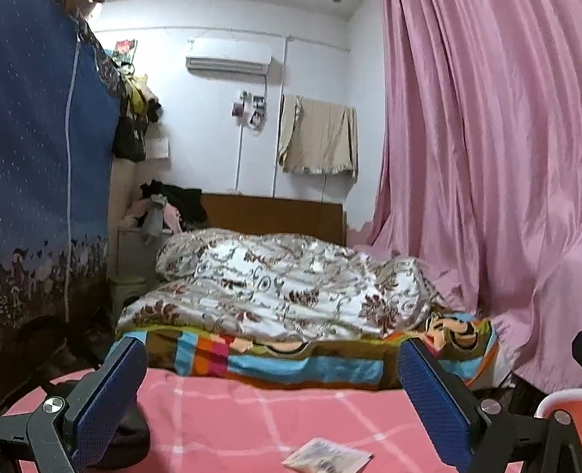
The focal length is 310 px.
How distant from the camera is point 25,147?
0.659m

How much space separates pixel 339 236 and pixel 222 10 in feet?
8.945

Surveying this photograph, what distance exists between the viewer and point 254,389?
37.1 centimetres

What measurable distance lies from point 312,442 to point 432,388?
0.242m

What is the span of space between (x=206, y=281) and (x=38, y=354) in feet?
2.476

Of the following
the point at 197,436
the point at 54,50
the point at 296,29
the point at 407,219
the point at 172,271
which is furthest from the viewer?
the point at 296,29

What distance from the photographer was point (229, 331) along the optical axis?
77.5 centimetres

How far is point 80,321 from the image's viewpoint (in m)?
1.137

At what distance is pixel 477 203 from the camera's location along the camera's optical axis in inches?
51.17

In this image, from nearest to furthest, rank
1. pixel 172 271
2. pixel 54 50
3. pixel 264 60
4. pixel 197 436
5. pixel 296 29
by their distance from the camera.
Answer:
pixel 197 436 < pixel 54 50 < pixel 172 271 < pixel 264 60 < pixel 296 29

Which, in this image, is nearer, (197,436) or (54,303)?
(197,436)

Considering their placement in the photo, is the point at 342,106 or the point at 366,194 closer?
the point at 366,194

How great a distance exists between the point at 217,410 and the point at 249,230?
7.712 feet

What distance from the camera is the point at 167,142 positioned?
2508 mm

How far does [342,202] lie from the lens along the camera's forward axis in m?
2.939

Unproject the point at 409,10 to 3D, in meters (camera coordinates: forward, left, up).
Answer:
(1.528, -0.830, 1.533)

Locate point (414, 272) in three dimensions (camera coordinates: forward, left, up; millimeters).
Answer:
(1254, -543, -151)

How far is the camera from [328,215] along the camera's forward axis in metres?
2.861

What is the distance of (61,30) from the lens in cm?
70.8

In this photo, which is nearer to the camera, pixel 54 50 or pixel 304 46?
pixel 54 50

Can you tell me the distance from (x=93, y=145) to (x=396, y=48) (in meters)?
2.026

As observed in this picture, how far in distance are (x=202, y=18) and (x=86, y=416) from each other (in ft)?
11.582

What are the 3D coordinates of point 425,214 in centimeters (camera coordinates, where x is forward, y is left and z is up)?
(169.8, -80.8, 13.9)
